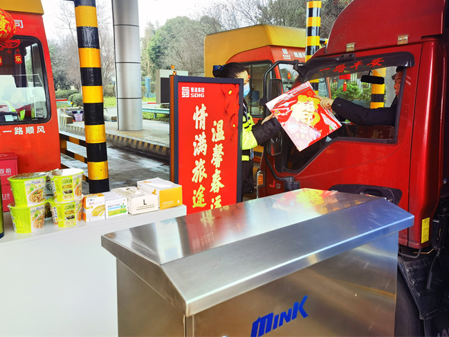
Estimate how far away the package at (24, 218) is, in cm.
165.8
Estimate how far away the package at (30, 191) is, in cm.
164.8
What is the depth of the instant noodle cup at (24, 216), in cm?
165.8
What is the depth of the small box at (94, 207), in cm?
176.2
